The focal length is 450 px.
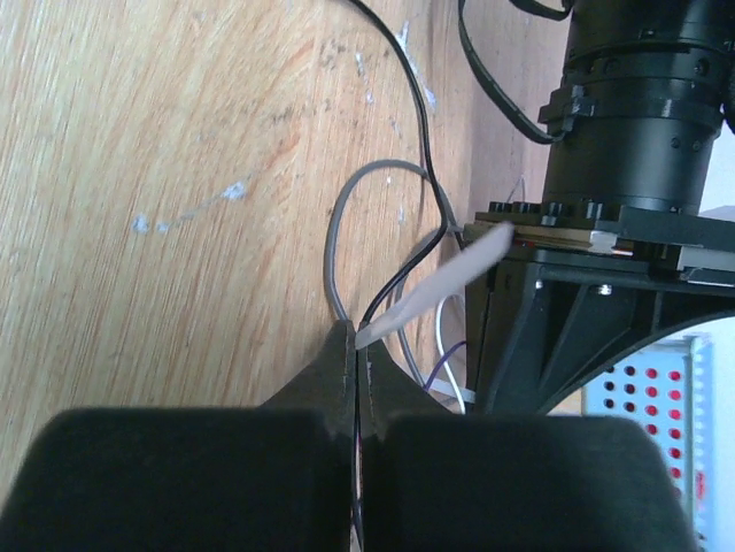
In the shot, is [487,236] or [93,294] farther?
[487,236]

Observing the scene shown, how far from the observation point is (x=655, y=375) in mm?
364

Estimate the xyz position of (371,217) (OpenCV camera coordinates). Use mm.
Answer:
(1, -24, 181)

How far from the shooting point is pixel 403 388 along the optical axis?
0.089 m

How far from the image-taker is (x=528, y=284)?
6.16 inches

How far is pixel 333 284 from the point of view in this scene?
16.3cm

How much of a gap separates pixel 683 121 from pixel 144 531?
191 millimetres

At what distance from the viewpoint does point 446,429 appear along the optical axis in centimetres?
3.2

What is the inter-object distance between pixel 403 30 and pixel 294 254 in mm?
119

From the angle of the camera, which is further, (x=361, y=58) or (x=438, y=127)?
(x=438, y=127)

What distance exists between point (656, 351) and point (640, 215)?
0.908 feet

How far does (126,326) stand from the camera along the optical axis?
0.110m

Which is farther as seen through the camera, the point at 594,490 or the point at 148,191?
the point at 148,191

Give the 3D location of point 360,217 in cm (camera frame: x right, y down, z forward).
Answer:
(-0.4, -2.4, 17.6)

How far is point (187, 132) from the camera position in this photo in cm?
12.2

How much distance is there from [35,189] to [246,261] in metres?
0.055

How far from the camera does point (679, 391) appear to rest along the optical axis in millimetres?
351
